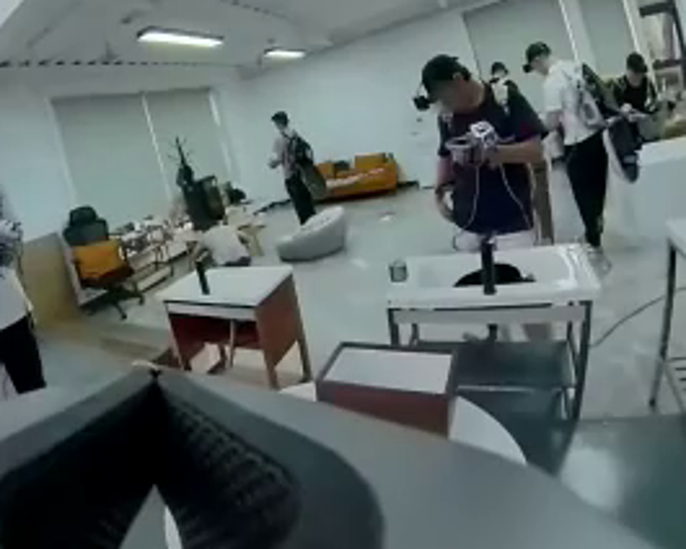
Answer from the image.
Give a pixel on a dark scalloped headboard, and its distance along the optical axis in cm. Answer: can't see any dark scalloped headboard
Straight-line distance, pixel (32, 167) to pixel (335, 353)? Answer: approximately 416cm
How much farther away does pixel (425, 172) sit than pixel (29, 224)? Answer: approximately 294cm
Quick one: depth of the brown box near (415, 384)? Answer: approximately 64cm
